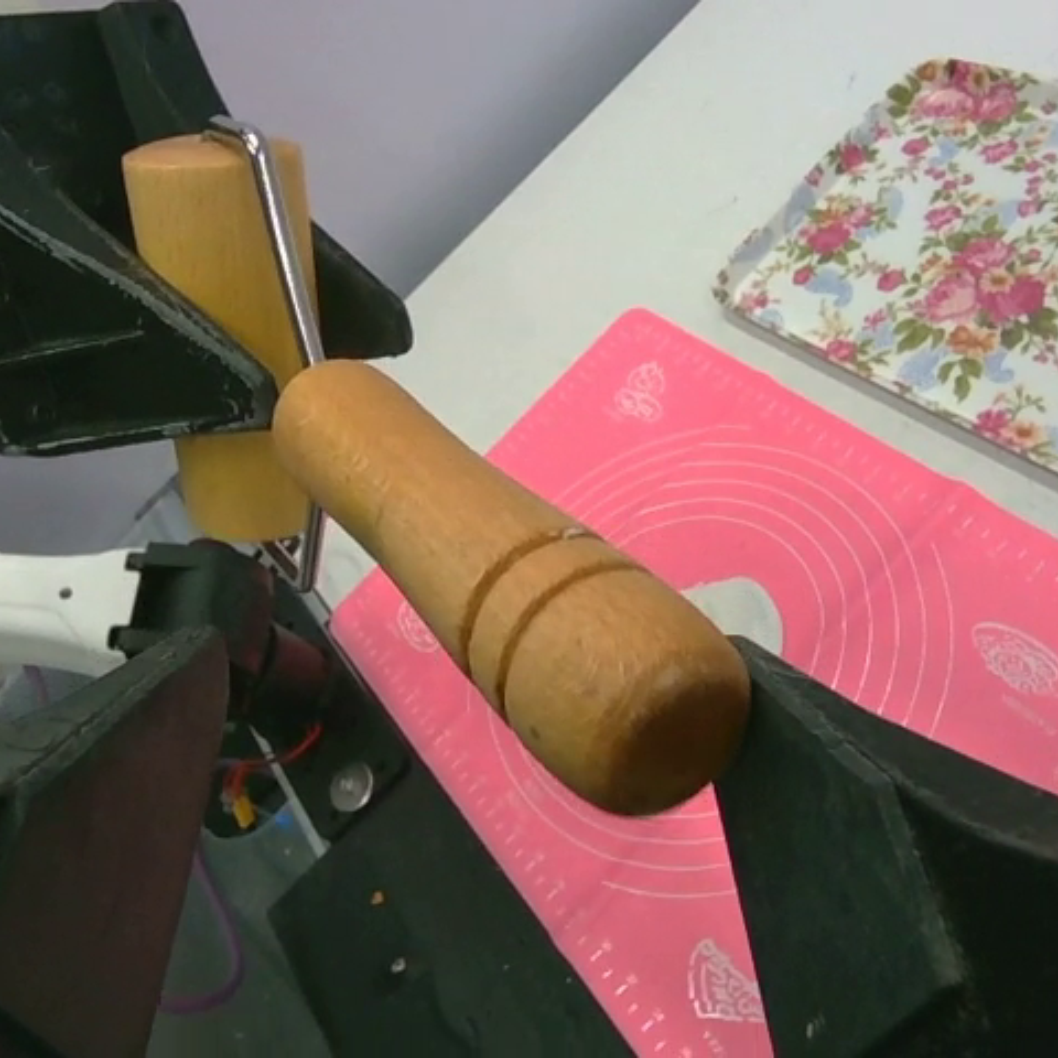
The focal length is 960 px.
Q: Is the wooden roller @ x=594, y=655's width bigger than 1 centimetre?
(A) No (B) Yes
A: B
